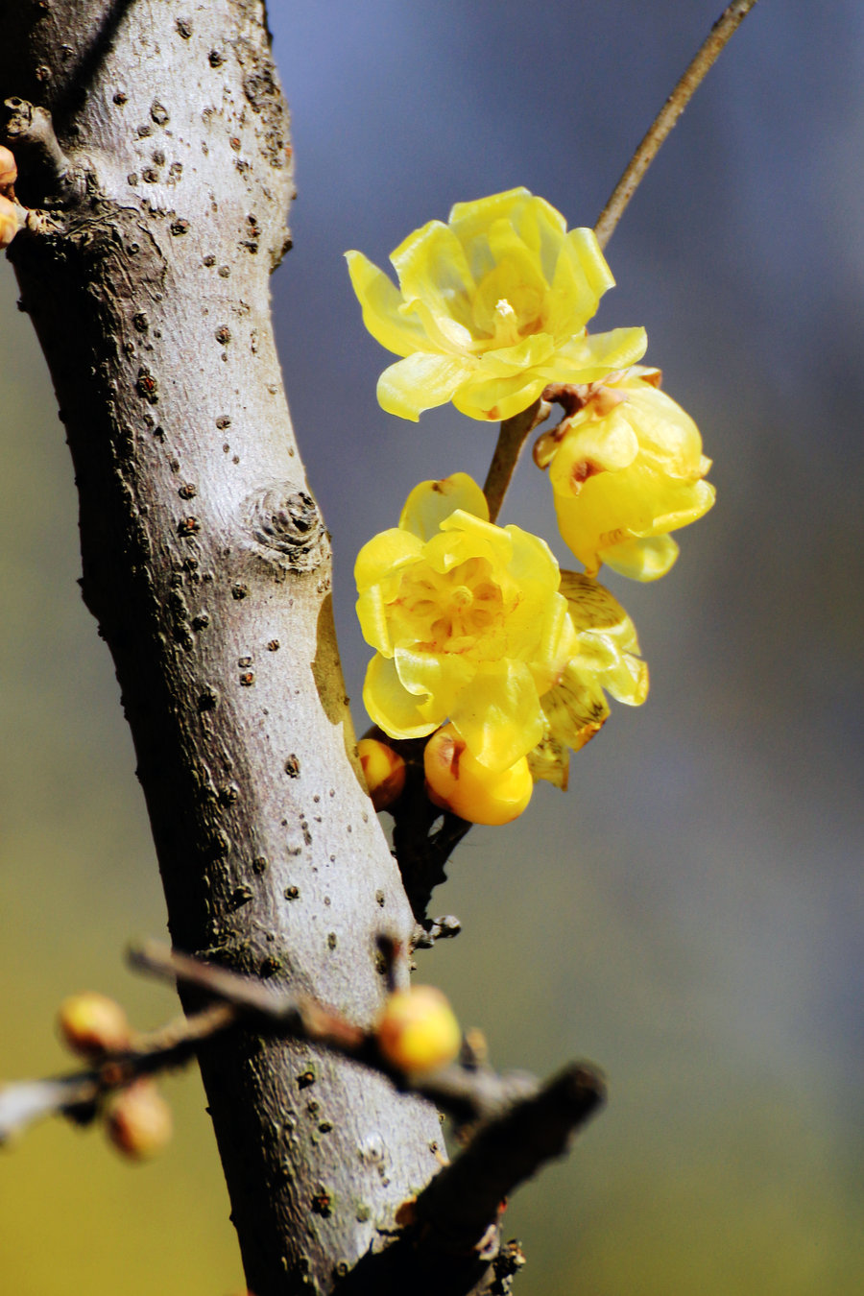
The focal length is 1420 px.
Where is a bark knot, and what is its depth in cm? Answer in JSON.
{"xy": [288, 528], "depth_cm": 11.7}
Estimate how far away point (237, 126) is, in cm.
13.1
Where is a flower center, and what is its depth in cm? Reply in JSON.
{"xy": [453, 610], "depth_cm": 12.2}
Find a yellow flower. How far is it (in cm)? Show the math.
Location: (492, 310)
Opposite edges: (370, 328), (611, 287)
Size in pixels = √((611 − 370)² + (328 − 287)²) = 244 px
True size ≈ 2.2 cm
Depth = focal length × true size / size in pixels = 1420 × 2.2 / 244 = 12.8 cm
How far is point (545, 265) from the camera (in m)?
0.127
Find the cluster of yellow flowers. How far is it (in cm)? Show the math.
Location: (477, 573)
Opposite edges: (503, 822), (523, 189)
Size in pixels = √((523 − 503)² + (822 − 189)²) = 633 px
True size ≈ 5.5 cm
Depth = focal length × true size / size in pixels = 1420 × 5.5 / 633 = 12.3 cm
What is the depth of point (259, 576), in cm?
11.6
